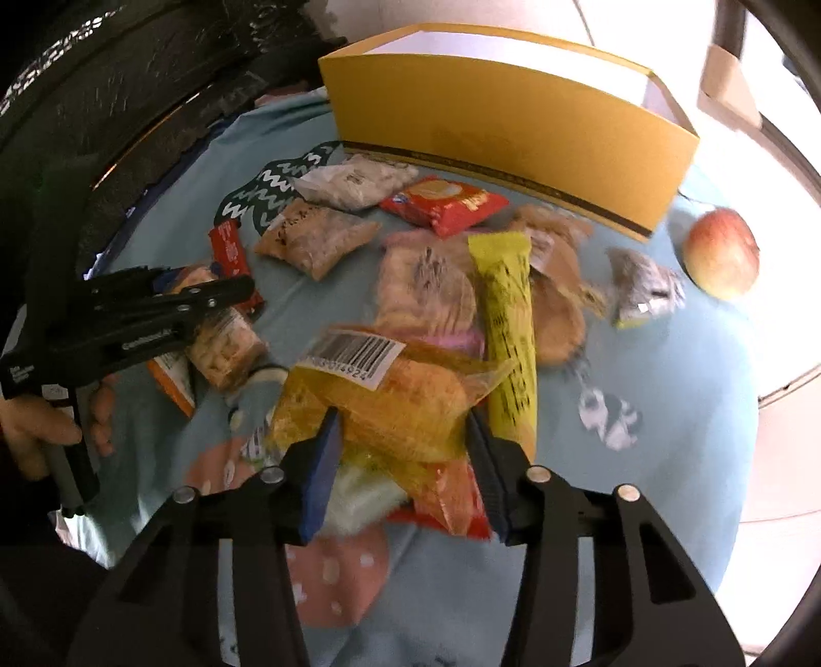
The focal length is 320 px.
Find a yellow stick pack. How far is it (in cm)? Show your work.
Pixel: (506, 329)
Edge pixels: (484, 350), (535, 345)
Apparent size = √((535 - 484)² + (350 - 345)²) = 51 px
Actual size ≈ 2.6 cm
Depth = focal length · actual size / apparent size = 320 · 2.6 / 51 = 16.3 cm
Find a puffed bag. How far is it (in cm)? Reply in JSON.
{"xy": [226, 344], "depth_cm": 18.0}
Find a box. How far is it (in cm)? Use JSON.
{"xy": [508, 129], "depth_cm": 19.7}
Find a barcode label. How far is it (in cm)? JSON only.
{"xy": [363, 356], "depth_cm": 12.1}
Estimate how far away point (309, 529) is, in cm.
6.5
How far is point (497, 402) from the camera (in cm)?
14.3
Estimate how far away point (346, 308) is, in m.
0.21
